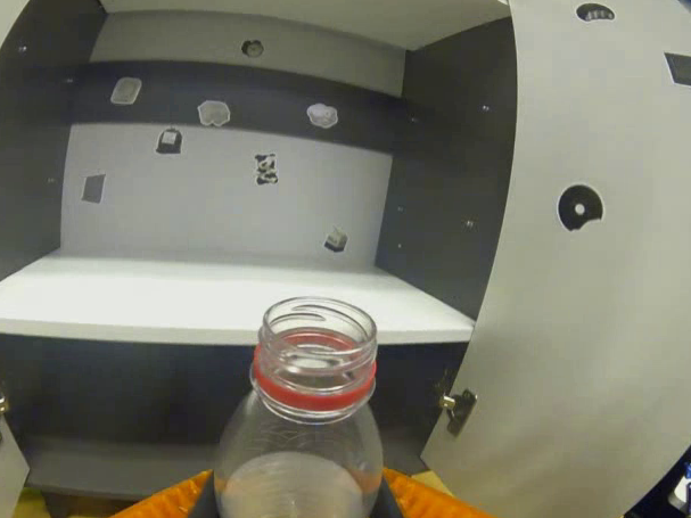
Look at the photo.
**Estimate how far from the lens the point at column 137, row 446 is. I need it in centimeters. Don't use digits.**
Twenty-eight centimetres

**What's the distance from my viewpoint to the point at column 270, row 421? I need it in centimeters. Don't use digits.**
Nine centimetres

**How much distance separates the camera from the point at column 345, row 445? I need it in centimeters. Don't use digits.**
Ten centimetres

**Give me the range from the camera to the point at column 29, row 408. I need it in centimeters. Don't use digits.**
Twenty-three centimetres

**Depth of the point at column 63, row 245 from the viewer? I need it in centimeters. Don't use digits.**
Forty centimetres

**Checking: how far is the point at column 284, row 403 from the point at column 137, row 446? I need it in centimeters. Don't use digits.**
Thirty-two centimetres

